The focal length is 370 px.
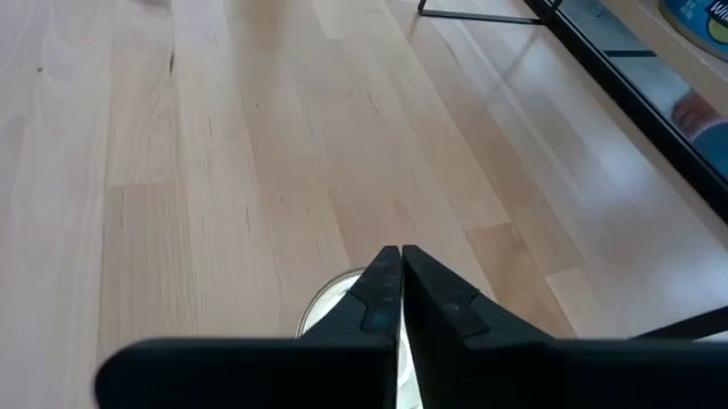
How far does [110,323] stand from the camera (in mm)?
199

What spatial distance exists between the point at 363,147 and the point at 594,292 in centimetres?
21.6

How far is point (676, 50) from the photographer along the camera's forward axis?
0.727 feet

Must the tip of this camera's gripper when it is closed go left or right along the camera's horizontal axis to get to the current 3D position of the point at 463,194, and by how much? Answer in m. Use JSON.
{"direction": "right", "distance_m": 0.072}

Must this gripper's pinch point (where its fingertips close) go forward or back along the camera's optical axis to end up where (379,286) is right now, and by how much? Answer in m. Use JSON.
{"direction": "back", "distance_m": 0.031}

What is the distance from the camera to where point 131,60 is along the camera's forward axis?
0.308m

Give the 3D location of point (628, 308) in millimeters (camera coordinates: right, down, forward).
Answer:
(206, 80, 287)

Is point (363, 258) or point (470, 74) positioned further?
point (470, 74)

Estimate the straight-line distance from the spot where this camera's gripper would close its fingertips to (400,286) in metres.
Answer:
0.030

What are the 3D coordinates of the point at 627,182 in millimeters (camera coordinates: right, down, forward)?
(267, -23, 375)

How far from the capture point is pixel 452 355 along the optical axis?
0.063 meters

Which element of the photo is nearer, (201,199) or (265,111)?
(201,199)

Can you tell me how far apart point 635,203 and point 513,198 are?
0.457 ft

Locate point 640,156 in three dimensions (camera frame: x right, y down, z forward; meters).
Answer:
(0.305, -0.054, 0.407)

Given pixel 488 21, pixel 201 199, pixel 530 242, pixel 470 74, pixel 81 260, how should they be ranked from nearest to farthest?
pixel 81 260
pixel 201 199
pixel 530 242
pixel 470 74
pixel 488 21

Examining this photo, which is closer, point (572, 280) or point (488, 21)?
point (572, 280)

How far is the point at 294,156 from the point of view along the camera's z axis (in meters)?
0.292

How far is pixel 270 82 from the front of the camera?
13.10 inches

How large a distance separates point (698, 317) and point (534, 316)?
15.4 cm

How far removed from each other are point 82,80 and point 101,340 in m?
0.206

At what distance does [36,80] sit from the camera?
274 millimetres

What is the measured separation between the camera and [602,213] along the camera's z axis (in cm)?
34.1

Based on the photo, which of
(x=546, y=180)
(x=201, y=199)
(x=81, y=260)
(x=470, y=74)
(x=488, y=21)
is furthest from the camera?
(x=488, y=21)

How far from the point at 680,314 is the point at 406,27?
0.388 meters

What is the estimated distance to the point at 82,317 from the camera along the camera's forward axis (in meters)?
0.197

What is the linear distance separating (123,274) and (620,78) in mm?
551

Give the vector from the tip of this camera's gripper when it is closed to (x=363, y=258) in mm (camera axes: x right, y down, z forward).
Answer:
(-11, 18, 148)
